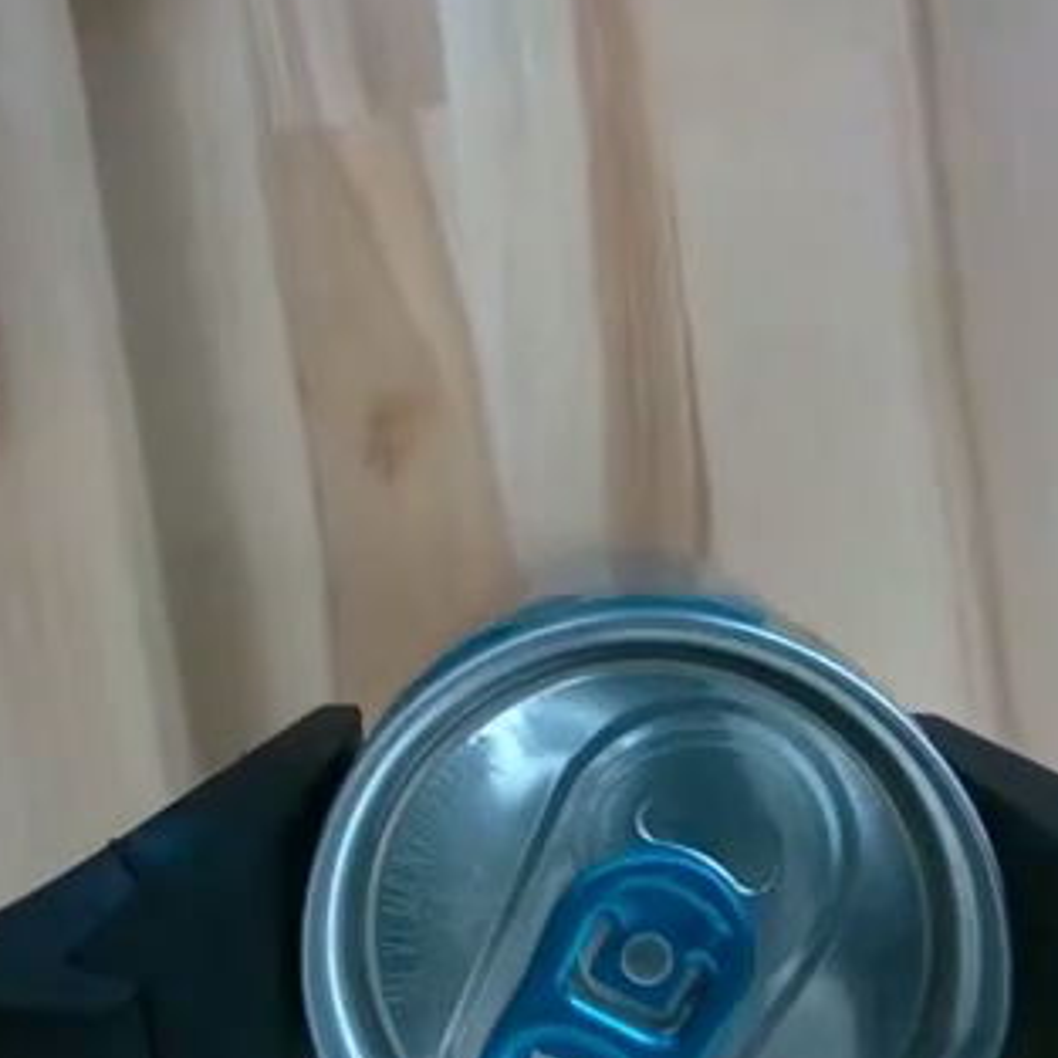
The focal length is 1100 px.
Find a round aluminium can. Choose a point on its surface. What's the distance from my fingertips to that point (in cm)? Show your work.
Where the fingertips would meet: at (628, 756), depth ≈ 11.0 cm
Round aluminium can: at (657, 907), depth ≈ 7.9 cm
Forward = object depth - fingertip depth = 7.9 - 11.0 = -3.1 cm
Right of the fingertips ≈ -0.1 cm
Down from the fingertips ≈ 0.6 cm
Total distance = sqrt(forward^2 + right^2 + down^2) = sqrt((-3.1)^2 + (-0.1)^2 + 0.6^2) = 3.2 cm
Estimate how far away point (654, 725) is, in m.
0.080
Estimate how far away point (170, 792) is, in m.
0.202
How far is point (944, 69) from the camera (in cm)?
22.4
